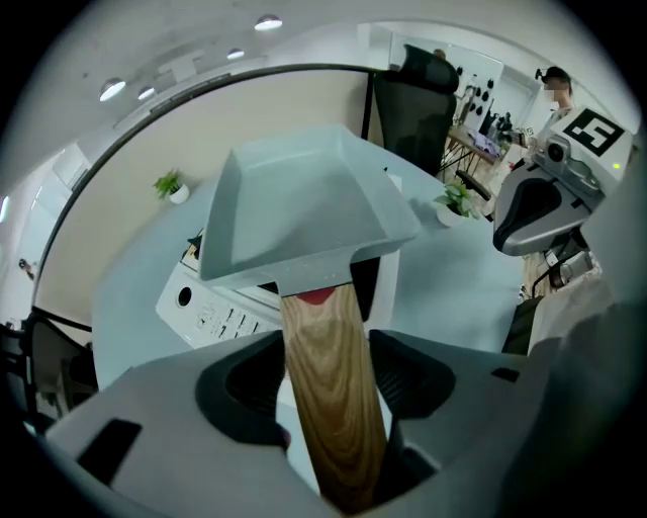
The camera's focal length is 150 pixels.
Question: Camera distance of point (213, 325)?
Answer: around 12.2cm

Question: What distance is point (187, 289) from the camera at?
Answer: around 13.4cm

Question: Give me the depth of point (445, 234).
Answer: around 25.9cm

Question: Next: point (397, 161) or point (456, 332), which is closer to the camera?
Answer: point (456, 332)

